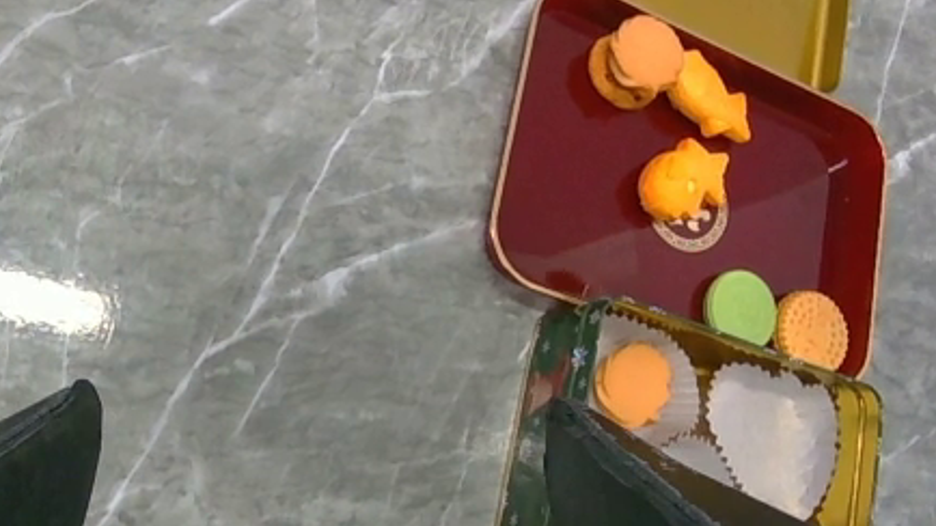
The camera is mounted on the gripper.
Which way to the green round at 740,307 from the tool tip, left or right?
Right.
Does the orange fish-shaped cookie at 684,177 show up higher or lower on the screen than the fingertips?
Higher.
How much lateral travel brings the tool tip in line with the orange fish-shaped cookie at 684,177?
Right 17.3 centimetres.
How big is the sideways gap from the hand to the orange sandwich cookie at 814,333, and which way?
Right 25.4 centimetres.
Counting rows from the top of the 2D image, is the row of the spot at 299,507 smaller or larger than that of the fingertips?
Larger.
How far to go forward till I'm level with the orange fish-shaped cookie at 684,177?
About 25.0 centimetres.
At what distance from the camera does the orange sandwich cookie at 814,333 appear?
About 45.6 centimetres.
